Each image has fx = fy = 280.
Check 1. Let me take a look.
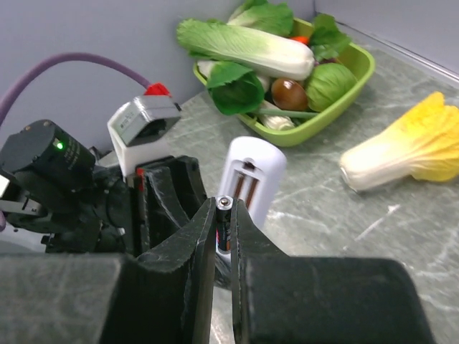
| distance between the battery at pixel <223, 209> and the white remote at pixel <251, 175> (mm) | 85 |
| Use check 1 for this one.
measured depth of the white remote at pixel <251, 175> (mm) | 214 |
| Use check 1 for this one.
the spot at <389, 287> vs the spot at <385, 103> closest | spot at <389, 287> |
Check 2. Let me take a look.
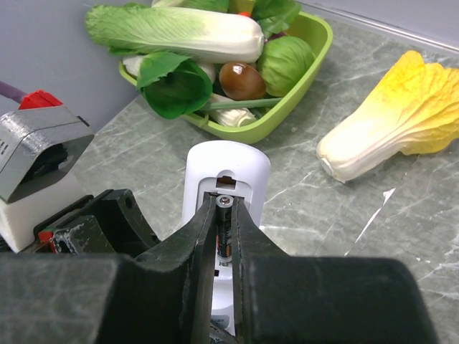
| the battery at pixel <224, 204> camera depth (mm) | 137 |
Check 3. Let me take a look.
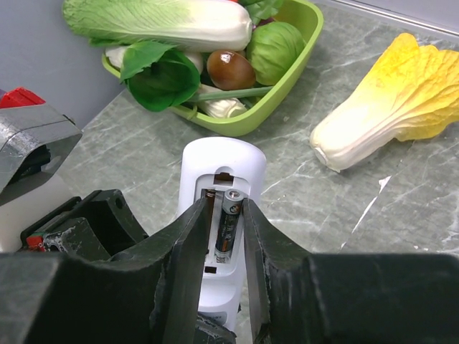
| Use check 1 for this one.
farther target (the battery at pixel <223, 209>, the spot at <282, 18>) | spot at <282, 18> |
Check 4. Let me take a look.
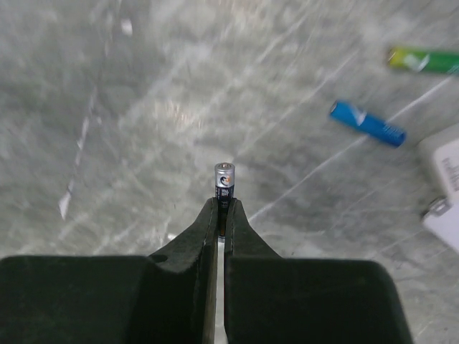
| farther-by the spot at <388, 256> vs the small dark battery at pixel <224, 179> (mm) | 54 |
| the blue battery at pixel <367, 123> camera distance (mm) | 154 |
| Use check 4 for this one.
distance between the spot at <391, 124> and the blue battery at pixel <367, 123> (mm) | 19 |
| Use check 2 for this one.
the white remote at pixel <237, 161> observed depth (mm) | 145 |
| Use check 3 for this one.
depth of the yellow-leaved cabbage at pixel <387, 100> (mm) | 348 |
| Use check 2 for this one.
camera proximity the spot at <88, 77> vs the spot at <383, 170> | spot at <383, 170> |
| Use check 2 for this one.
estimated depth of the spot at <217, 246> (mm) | 147 |
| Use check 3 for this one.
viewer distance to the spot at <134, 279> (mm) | 48 |
